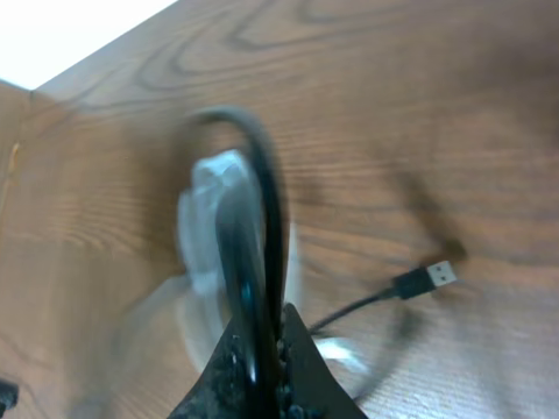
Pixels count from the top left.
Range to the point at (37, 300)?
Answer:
61.1 cm
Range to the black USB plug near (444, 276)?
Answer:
23.9 cm
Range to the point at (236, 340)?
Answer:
7.7 cm
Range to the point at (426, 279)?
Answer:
24.4 cm
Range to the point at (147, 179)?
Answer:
46.9 cm
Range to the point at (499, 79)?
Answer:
24.1 cm
